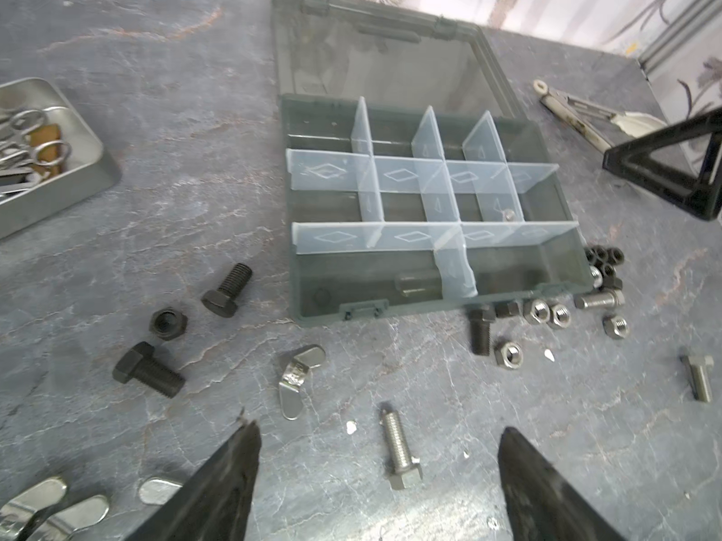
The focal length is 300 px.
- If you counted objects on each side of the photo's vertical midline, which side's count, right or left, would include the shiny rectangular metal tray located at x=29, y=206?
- Left.
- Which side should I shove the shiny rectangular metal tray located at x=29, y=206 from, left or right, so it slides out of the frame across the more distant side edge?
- Left.
